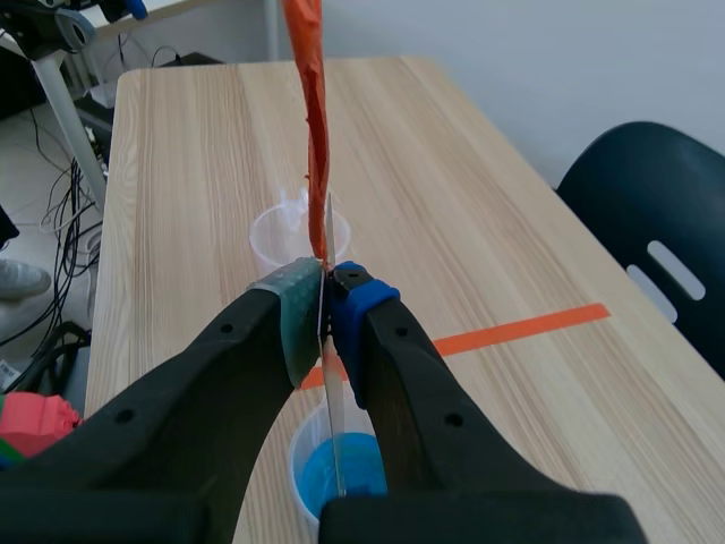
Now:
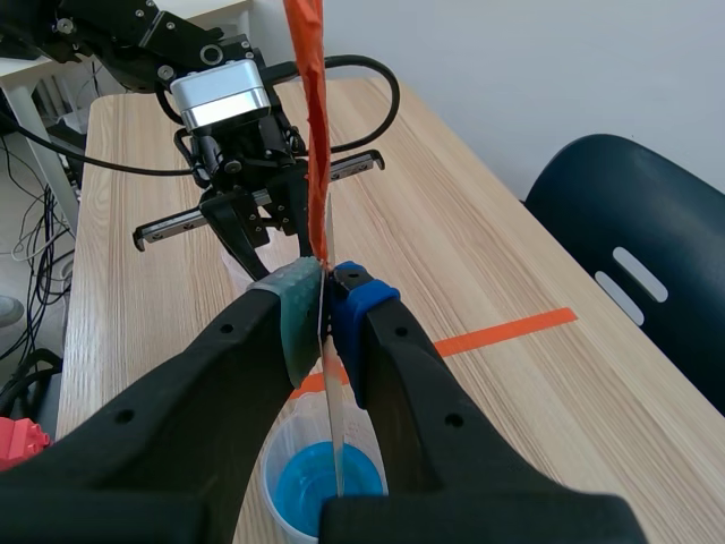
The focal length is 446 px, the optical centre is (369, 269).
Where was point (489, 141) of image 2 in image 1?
[520, 125]
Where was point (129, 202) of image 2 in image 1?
[156, 179]
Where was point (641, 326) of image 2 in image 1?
[676, 324]
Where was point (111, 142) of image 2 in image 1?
[138, 117]
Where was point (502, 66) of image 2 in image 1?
[538, 46]
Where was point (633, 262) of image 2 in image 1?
[669, 257]
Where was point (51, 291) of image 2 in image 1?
[77, 264]
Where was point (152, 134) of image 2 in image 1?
[179, 109]
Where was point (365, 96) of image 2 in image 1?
[395, 76]
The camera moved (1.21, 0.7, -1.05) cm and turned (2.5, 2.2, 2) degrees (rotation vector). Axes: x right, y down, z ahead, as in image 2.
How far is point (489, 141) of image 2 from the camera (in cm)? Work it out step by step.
In image 1: (520, 125)
Lens distortion: small
With the camera's turn undone = (520, 125) rotated by (-2.5, -2.2, -2) degrees = (495, 143)
Parallax in x = 495 - 489 = 6 px, too small to triangulate
Depth by eye ~ 112.3 cm
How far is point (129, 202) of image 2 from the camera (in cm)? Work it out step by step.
In image 1: (156, 179)
Lens distortion: small
With the camera's turn undone = (156, 179) rotated by (-2.5, -2.2, -2) degrees = (134, 205)
Parallax in x = 134 - 129 = 5 px, too small to triangulate
Depth by eye ~ 59.5 cm
